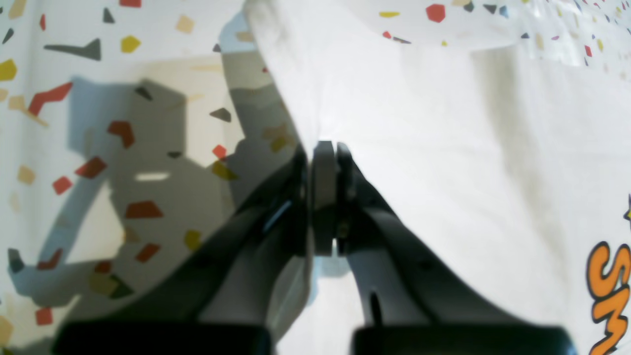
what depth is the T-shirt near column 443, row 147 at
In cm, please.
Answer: Approximately 16.2 centimeters.
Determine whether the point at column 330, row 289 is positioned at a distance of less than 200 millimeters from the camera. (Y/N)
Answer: Y
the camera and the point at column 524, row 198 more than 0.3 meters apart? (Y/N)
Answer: N
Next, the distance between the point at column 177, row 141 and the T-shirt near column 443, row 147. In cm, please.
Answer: 14.6 centimeters
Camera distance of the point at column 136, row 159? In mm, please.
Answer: Roughly 119 millimeters.
